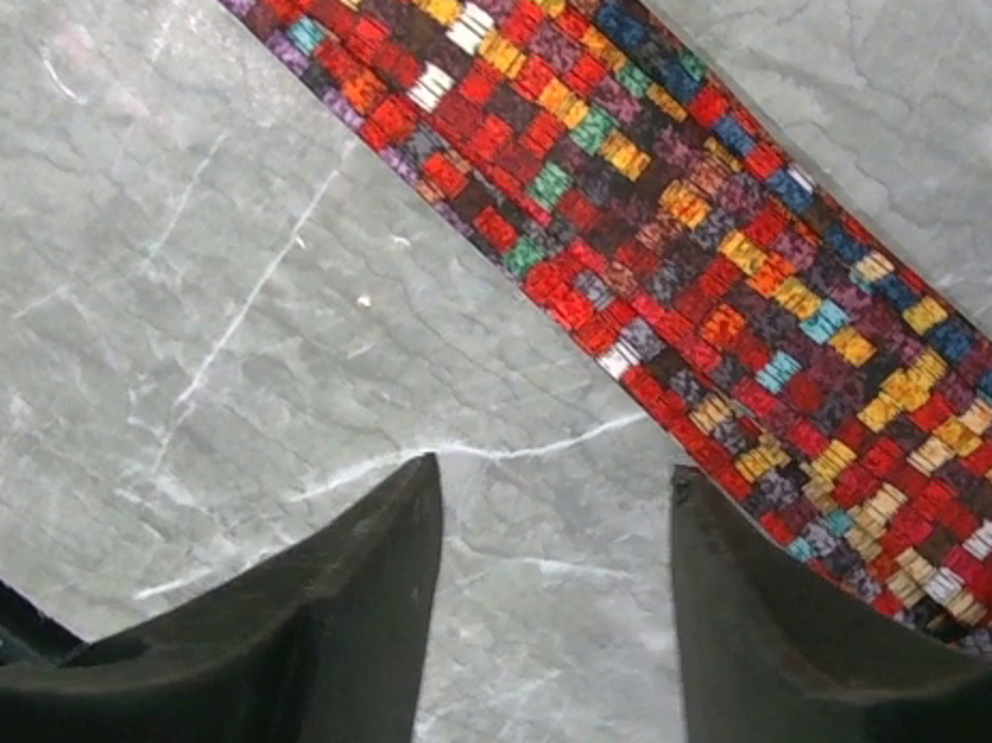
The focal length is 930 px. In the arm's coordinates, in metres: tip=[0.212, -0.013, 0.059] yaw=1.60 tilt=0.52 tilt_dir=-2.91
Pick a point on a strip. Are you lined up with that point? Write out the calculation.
Strip: at (560, 127)
Where the gripper would land: (591, 367)
Gap right in the picture ≈ -0.006 m
Gap up in the picture ≈ 0.051 m
Picture right, in the arm's axes = (cos(yaw), sin(yaw)) = (cos(1.60), sin(1.60)) = (-0.029, 1.000)
Picture up, in the arm's axes = (-sin(yaw), cos(yaw)) = (-1.000, -0.029)
Move = gap right × picture right + gap up × picture up = -0.006 × (-0.029, 1.000) + 0.051 × (-1.000, -0.029) = (-0.051, -0.007) m
Goal = tip + move = (0.212, -0.013) + (-0.051, -0.007) = (0.161, -0.020) m
Distance to move = √((-0.051)² + (-0.007)²) = 0.051 m
Lined up (within 0.02 m)? 0.051 ≥ 0.02, so no
